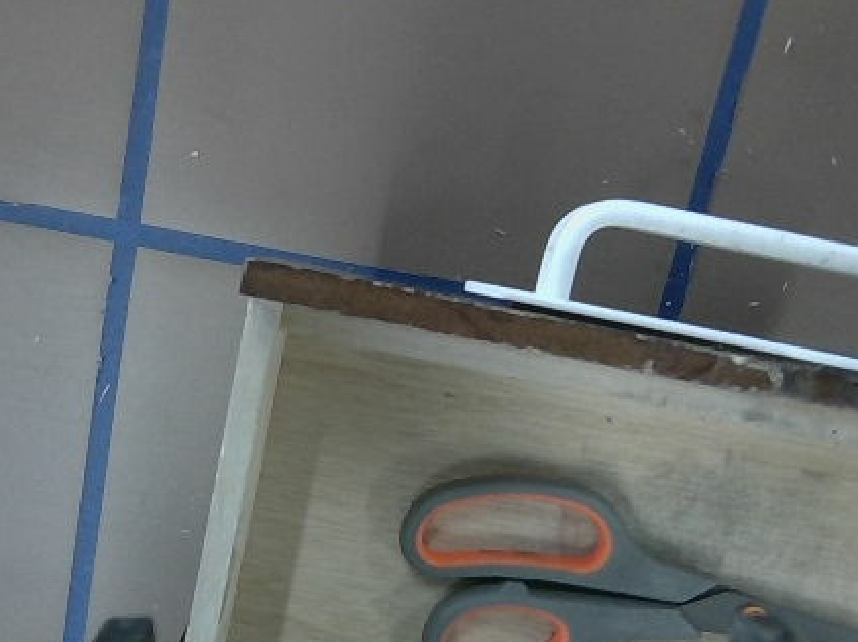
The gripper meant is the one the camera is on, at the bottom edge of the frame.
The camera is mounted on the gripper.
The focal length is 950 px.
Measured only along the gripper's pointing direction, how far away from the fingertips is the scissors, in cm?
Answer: 15
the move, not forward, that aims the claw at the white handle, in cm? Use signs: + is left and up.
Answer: -5, +7
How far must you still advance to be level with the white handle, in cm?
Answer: 12
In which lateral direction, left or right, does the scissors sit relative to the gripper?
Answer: right
